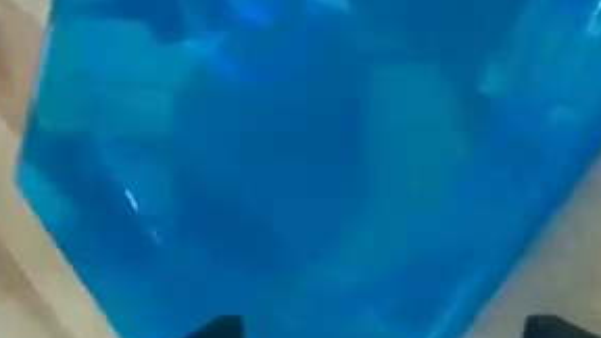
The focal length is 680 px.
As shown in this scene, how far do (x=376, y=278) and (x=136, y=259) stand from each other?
0.079 metres

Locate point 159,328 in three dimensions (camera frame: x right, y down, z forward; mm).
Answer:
(-37, 42, 179)

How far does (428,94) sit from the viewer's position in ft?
0.394

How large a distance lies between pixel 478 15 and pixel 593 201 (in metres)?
0.035

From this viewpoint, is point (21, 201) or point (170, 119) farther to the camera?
point (21, 201)

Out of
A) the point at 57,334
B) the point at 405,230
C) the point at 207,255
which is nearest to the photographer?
the point at 405,230

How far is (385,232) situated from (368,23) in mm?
39

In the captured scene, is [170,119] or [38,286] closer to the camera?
[170,119]

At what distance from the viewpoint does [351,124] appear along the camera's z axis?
13.2 centimetres

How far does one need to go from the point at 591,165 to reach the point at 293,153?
2.42 inches

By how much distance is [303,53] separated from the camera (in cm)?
13.9

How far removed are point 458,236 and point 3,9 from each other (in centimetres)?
18.7

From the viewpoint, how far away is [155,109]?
172mm

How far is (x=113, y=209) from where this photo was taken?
188mm

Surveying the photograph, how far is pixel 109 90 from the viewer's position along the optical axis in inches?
7.26

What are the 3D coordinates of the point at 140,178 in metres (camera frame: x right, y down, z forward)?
(-0.041, 0.003, 0.179)

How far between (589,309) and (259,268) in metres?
0.074

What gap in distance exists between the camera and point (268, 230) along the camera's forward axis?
14.9 cm

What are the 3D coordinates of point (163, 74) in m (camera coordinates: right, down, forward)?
(-0.033, -0.022, 0.169)

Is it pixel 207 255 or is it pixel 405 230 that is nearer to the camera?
pixel 405 230

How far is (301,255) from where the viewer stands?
144 mm

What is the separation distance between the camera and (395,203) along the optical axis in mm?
127

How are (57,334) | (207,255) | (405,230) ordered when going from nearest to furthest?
1. (405,230)
2. (207,255)
3. (57,334)
